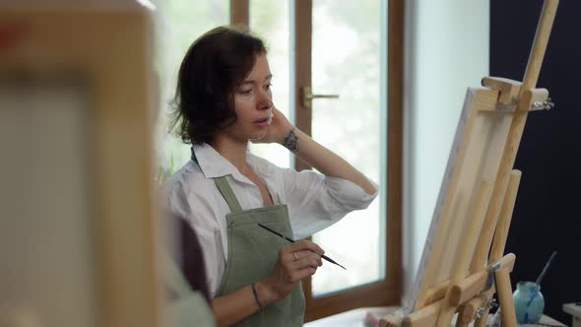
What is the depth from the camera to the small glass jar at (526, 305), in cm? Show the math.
Edge pixels: (528, 281), (528, 323)
True size across the view ≈ 12.5 cm
Apparent size = 323 − 281 = 42 px
Focal length ≈ 610 px
Distance from the camera = focal length × true size / apparent size = 610 × 12.5 / 42 = 181.5 cm
